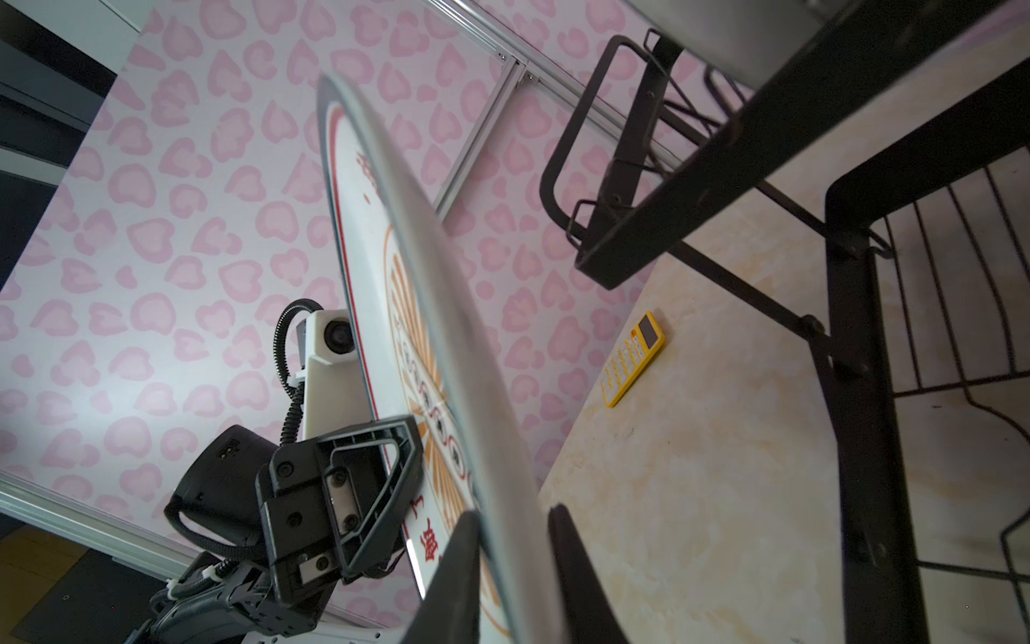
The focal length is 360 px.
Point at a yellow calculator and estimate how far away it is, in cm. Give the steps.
Location: (634, 354)
Endpoints: (602, 392), (657, 324)
Apparent size = √((657 − 602)² + (392 − 324)²) = 87 px
True size ≈ 13.8 cm
Depth = focal length × true size ÷ apparent size = 360 × 13.8 ÷ 87 = 57.1 cm
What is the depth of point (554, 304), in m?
0.72
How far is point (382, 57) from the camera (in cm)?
64.8
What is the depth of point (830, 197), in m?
0.28
